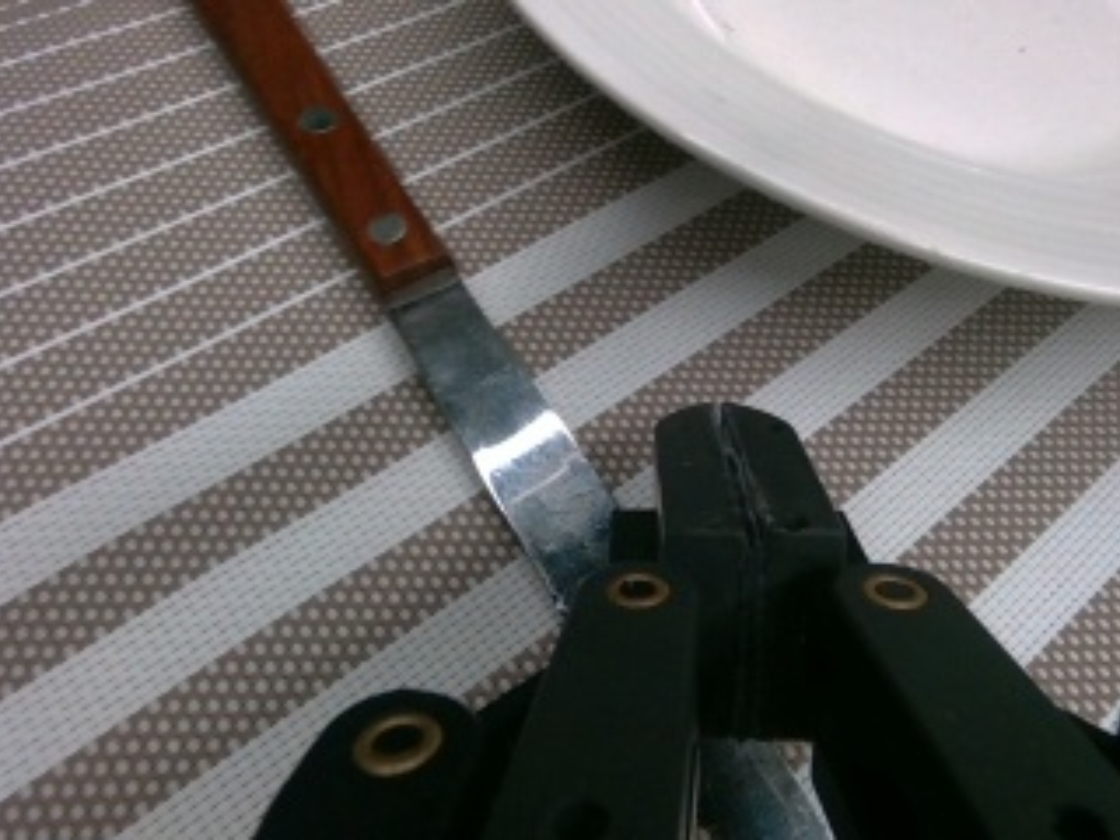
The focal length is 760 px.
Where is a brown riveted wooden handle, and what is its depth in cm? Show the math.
Position in the image: (320, 127)
Edges: (291, 152), (350, 114)
Span in pixels = sqrt((350 - 291)^2 + (152 - 114)^2) = 70 px
Actual span: about 1.2 cm
Distance = focal length * actual span / span in pixels = 760 * 1.2 / 70 = 13.0 cm
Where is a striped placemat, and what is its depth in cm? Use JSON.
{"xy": [215, 551], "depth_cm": 10.4}
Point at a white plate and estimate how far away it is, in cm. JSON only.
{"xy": [1100, 148], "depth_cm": 14.7}
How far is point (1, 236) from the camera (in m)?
0.123
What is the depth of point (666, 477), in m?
0.084
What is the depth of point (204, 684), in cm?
9.7
